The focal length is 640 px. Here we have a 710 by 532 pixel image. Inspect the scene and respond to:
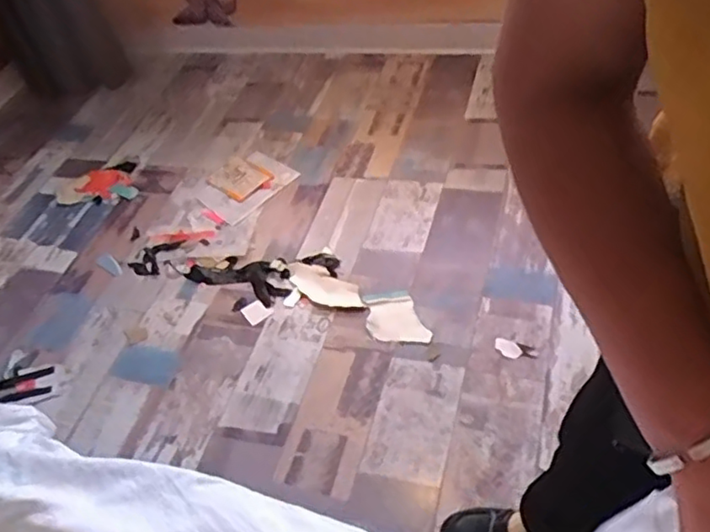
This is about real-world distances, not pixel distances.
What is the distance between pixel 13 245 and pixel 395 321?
45.12 inches

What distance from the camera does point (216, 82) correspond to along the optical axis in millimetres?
2292

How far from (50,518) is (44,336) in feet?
3.329

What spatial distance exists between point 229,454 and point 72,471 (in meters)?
0.580

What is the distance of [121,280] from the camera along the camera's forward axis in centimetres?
173.2

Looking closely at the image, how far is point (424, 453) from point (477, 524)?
187mm

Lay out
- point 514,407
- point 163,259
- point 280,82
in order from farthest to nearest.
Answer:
1. point 280,82
2. point 163,259
3. point 514,407

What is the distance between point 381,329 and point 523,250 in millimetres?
402

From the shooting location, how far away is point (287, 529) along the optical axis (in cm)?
73.8

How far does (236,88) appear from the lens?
227.1 centimetres

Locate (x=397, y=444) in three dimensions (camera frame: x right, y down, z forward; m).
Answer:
(0.087, 0.369, 1.326)

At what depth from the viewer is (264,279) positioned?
168.5cm

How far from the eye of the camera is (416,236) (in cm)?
172.8

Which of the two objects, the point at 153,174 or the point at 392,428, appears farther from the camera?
the point at 153,174

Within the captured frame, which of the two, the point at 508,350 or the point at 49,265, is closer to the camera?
the point at 508,350

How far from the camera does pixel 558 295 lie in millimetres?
1504

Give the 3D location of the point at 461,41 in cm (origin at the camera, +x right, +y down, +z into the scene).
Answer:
(36.4, -76.6, 217.5)

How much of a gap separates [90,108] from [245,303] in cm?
115.5

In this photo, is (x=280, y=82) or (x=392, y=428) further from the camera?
(x=280, y=82)

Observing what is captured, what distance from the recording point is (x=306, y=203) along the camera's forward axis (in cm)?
187.3

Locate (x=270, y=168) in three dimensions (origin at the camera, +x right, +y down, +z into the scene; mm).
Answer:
(-268, -310, 2025)

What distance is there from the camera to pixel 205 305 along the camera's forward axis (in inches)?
64.23

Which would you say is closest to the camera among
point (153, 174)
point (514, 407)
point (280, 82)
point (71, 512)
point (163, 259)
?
point (71, 512)
